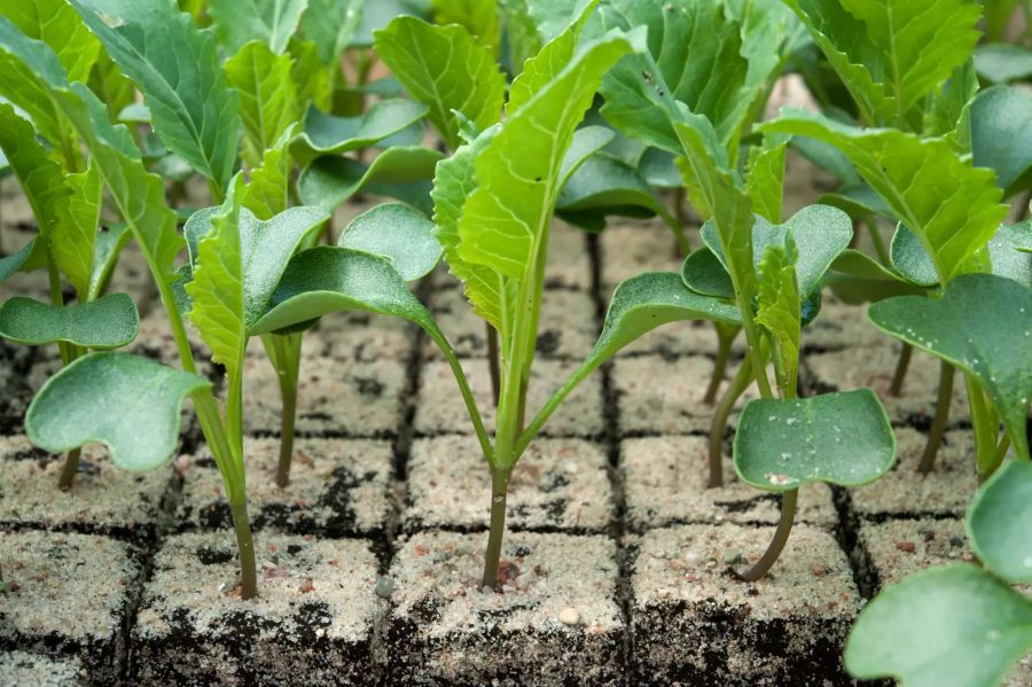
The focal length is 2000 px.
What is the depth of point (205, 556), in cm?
37.9
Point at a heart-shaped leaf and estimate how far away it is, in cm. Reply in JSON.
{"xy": [112, 408], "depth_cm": 31.2}
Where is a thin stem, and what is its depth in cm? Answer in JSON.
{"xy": [722, 421], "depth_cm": 39.3}
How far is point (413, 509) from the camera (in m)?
0.397
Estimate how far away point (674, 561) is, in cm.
37.6
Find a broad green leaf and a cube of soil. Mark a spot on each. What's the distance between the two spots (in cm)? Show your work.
Broad green leaf: pixel (916, 184), depth ≈ 32.2 cm
Cube of soil: pixel (689, 496), depth ≈ 40.0 cm
Offset across the image ≈ 6.4 cm
Depth offset = 40.0 - 32.2 = 7.8 cm
Straight-line distance = √(offset across the image² + depth offset²) = √(6.4² + 7.8²) = 10.1 cm
